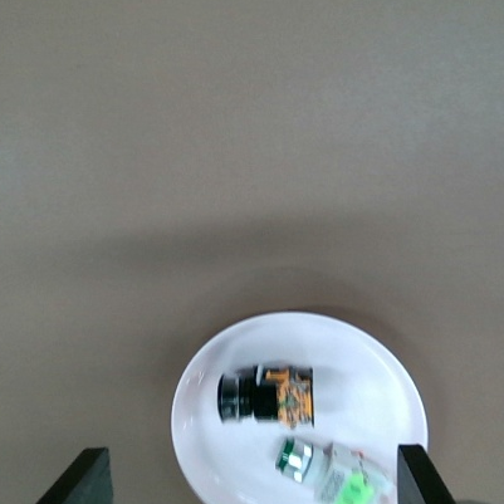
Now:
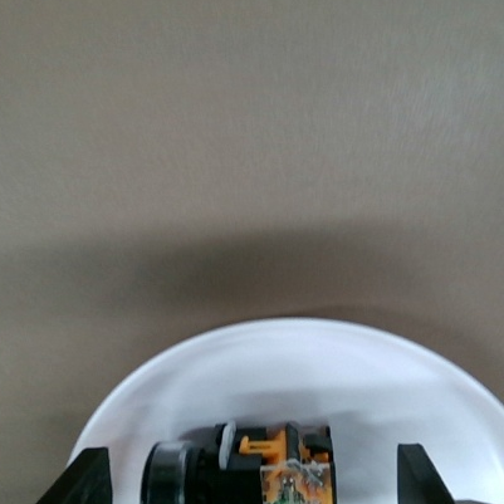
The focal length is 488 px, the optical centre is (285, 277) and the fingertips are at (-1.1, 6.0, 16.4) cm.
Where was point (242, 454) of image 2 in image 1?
[267, 379]
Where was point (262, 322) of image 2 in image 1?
[277, 313]
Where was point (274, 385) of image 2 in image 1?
[283, 345]
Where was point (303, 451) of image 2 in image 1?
[297, 378]
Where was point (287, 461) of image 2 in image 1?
[289, 382]
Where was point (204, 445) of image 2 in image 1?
[247, 375]
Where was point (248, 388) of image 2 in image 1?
[270, 347]
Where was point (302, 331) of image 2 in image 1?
[299, 318]
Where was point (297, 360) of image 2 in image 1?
[295, 333]
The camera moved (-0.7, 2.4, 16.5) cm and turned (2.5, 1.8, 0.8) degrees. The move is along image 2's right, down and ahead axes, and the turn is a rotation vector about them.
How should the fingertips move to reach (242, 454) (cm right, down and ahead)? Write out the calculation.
Same point in image 1: (267, 379)
Lens distortion: small
With the camera's turn undone = (267, 379) rotated by (-2.5, -1.8, -0.8) degrees = (253, 402)
Disparity in y = 402 - 454 = -52 px
Pixels from centre = 402 - 277 = 125 px
Depth = (focal length * move down - pixels from centre * move ahead) / disparity = (488 * 2.4 - 125 * 16.5) / (-52) = (1171.2 - 2062.5) / (-52) = -891.3 / (-52) = 17.1 cm
Right of the camera = (x - centre x) * depth / focal length = (242 - 285) * 17.1 / 488 = -1.5 cm
Down from the camera = (y - centre y) * depth / focal length = (454 - 277) * 17.1 / 488 = 6.2 cm
From the fingertips = (right, down, depth) - fingertips = (-1.5, 6.2, 17.1) - (-1.1, 6.0, 16.4) = (-0.4, 0.2, 0.7) cm
Is that point where the fingertips would close? maybe
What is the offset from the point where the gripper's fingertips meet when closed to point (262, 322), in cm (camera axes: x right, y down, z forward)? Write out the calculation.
Same point in image 1: (277, 313)
Lens distortion: small
With the camera's turn undone = (277, 313) rotated by (-2.5, -1.8, -0.8) degrees = (262, 335)
Disparity in y = 335 - 322 = 13 px
Pixels from centre = 335 - 277 = 58 px
Depth = (focal length * move down - pixels from centre * move ahead) / disparity = (488 * 2.4 - 58 * 16.5) / 13 = (1171.2 - 957) / 13 = 214.2 / 13 = 16.5 cm
Right of the camera = (x - centre x) * depth / focal length = (262 - 285) * 16.5 / 488 = -0.8 cm
Down from the camera = (y - centre y) * depth / focal length = (322 - 277) * 16.5 / 488 = 1.5 cm
From the fingertips = (right, down, depth) - fingertips = (-0.8, 1.5, 16.5) - (-1.1, 6.0, 16.4) = (0.3, -4.5, 0.1) cm
Is that point where the fingertips would close? no
